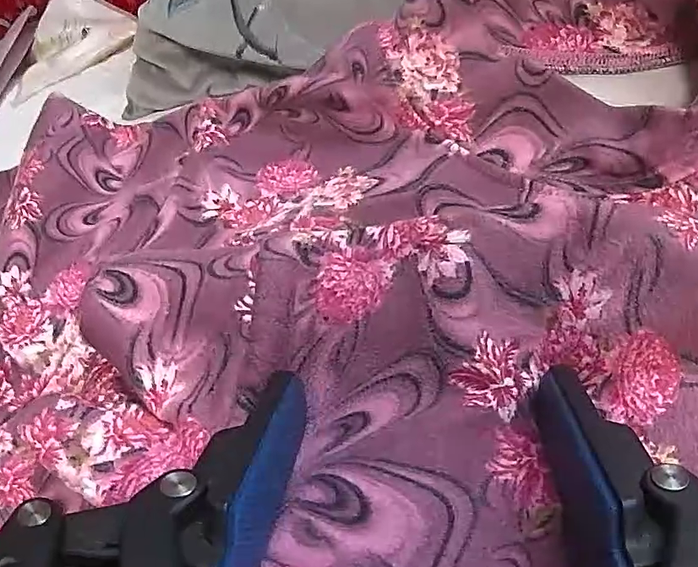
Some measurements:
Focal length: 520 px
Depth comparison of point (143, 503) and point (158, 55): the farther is point (158, 55).
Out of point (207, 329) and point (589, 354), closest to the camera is point (589, 354).
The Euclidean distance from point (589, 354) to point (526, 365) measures 1.5 centimetres.
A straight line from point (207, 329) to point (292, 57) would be 16.0 centimetres long.
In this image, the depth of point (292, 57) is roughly 23.8 centimetres.
